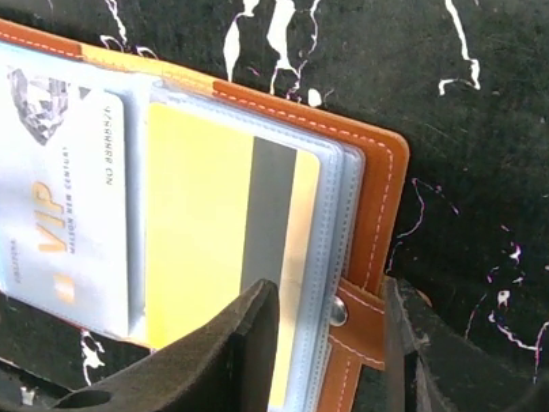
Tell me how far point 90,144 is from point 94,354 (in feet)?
0.32

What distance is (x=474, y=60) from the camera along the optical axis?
0.13 meters

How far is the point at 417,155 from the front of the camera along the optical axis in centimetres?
14.9

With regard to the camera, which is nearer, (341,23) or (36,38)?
(341,23)

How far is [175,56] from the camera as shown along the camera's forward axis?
0.570 ft

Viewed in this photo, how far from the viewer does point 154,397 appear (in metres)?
0.08

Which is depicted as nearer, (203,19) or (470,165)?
(470,165)

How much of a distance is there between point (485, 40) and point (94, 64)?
113 millimetres

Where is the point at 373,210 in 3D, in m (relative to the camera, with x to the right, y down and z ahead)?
(0.027, 0.001, 0.157)

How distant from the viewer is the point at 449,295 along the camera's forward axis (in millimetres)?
158

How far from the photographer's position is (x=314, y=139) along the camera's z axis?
0.15 m

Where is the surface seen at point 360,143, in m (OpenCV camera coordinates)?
(0.023, -0.016, 0.153)

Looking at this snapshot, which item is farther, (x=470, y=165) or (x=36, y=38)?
(x=36, y=38)

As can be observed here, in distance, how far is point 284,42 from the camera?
15.6cm

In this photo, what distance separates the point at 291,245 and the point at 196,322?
4.8 centimetres

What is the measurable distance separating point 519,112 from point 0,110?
0.15 m

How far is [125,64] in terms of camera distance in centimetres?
18.1

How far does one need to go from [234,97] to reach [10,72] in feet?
0.23

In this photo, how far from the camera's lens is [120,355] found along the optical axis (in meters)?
0.23

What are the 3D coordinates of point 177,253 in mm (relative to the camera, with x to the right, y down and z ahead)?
(-28, 14, 183)

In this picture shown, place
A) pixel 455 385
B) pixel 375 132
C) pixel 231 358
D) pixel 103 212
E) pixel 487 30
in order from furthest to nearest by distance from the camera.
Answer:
pixel 103 212 → pixel 375 132 → pixel 487 30 → pixel 231 358 → pixel 455 385

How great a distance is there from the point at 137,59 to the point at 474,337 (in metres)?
0.13

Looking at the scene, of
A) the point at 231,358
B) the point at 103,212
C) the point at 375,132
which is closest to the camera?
the point at 231,358
